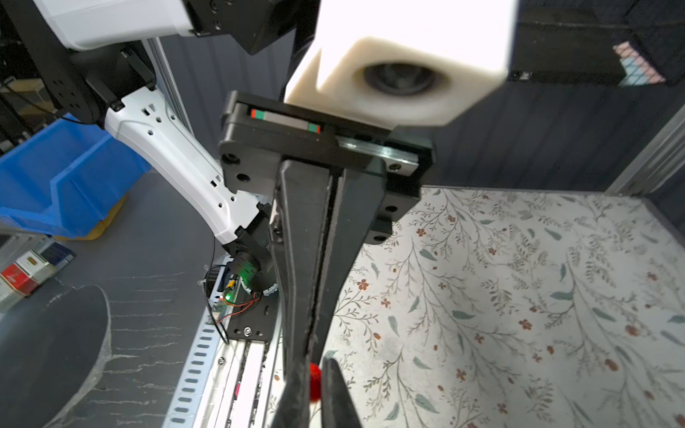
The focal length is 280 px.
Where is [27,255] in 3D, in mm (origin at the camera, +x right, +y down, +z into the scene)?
(-562, 69, 454)

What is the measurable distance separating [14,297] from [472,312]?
75.6cm

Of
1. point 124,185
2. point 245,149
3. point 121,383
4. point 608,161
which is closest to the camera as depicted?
point 245,149

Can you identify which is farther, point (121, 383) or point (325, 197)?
point (121, 383)

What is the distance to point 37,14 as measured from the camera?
0.697 feet

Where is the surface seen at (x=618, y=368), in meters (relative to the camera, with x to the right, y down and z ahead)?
(0.376, 0.198, 0.424)

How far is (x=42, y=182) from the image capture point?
19.63 inches

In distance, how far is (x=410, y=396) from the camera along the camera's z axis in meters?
0.39

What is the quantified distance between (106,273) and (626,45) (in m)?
0.87

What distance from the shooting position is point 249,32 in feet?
0.53

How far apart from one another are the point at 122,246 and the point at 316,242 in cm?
59.3

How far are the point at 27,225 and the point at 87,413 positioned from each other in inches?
13.39

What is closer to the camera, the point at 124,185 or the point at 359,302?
the point at 359,302

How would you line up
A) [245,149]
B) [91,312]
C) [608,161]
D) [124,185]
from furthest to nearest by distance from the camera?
[608,161] → [124,185] → [91,312] → [245,149]

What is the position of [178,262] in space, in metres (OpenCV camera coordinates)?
(-0.308, 0.085, 0.504)

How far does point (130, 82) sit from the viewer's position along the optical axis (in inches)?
11.40

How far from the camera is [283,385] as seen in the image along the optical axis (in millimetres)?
387

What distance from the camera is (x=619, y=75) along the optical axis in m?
0.39

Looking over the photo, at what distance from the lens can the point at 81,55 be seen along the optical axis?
0.24m

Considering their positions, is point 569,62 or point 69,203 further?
point 69,203

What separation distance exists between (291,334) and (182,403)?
37.7 cm

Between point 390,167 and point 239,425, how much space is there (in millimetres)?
385

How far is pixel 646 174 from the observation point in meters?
0.64
